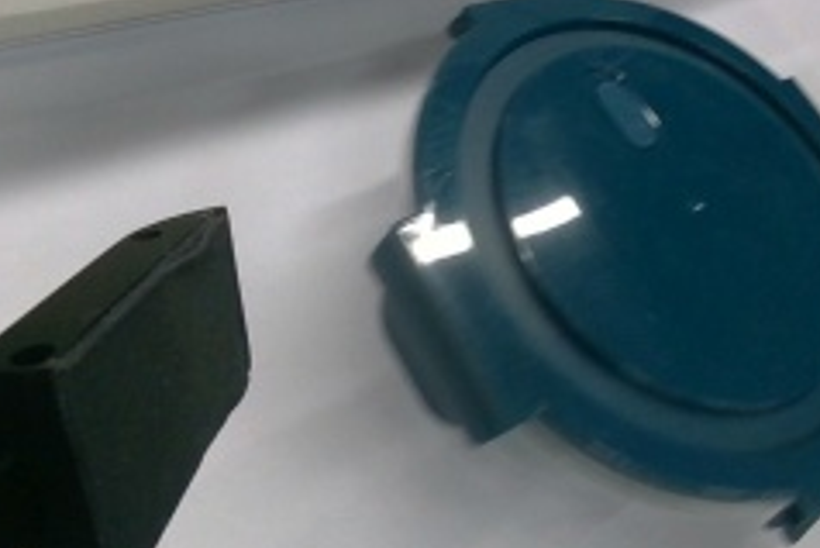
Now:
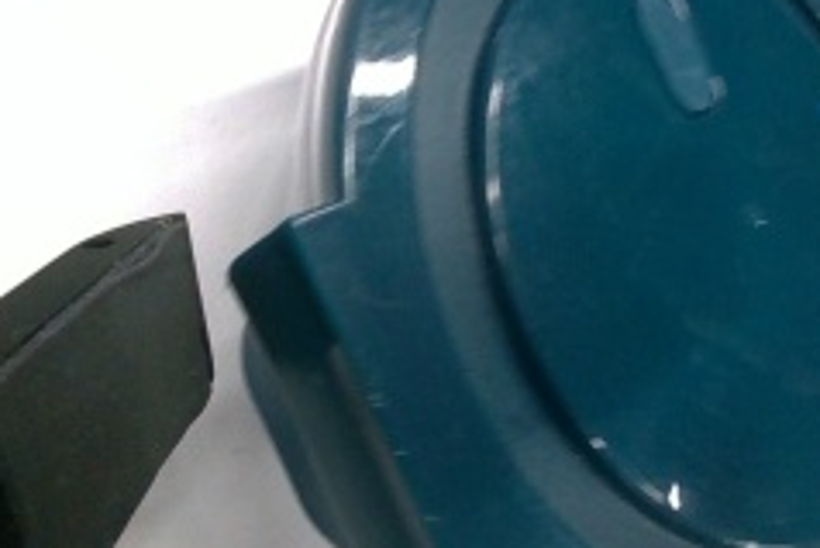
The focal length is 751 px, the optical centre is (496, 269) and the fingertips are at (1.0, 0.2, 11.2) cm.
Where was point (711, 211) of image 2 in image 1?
[659, 205]
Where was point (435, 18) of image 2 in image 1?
[466, 119]
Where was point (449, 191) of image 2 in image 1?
[482, 207]
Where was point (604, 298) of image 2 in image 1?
[592, 265]
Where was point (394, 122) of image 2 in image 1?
[446, 172]
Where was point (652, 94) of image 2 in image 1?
[611, 141]
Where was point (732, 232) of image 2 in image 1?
[676, 216]
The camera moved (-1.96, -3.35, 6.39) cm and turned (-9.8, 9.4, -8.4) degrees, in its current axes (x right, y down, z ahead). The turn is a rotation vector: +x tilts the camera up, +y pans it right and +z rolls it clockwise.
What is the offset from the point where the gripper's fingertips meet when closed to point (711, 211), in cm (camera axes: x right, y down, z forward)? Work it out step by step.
Match in image 1: (659, 205)
Lens distortion: small
Corrected for the turn = (659, 205) rotated by (9.8, -9.4, 8.4) degrees = (553, 92)
Shift in x = 553 − 711 = -158 px
Pixels from centre = 553 − 496 = 57 px
Depth = (focal length × move right − pixels from centre × move ahead) / shift = (751 × (-1.96) − 57 × 6.39) / (-158) = (-1471.96 − 364.23) / (-158) = -1836.19 / (-158) = 11.6 cm
Right of the camera = (x − centre x) × depth / focal length = (711 − 496) × 11.6 / 751 = 3.3 cm
Down from the camera = (y − centre y) × depth / focal length = (211 − 269) × 11.6 / 751 = -0.9 cm
Offset = (right, down, depth) − fingertips = (3.3, -0.9, 11.6) − (1.0, 0.2, 11.2) = (2.3, -1.1, 0.4) cm
Between the fingers? maybe
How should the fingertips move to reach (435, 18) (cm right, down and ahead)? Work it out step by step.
Match in image 1: (466, 119)
Lens distortion: small
Corrected for the turn = (466, 119) rotated by (9.8, -9.4, 8.4) degrees = (370, -37)
Shift in x = 370 − 435 = -65 px
Pixels from centre = 370 − 496 = -126 px
Depth = (focal length × move right − pixels from centre × move ahead) / shift = (751 × (-1.96) − (-126) × 6.39) / (-65) = (-1471.96 − (-805.14)) / (-65) = -666.82 / (-65) = 10.3 cm
Right of the camera = (x − centre x) × depth / focal length = (435 − 496) × 10.3 / 751 = -0.8 cm
Down from the camera = (y − centre y) × depth / focal length = (18 − 269) × 10.3 / 751 = -3.4 cm
Offset = (right, down, depth) − fingertips = (-0.8, -3.4, 10.3) − (1.0, 0.2, 11.2) = (-1.8, -3.6, -0.9) cm
Between the fingers? no
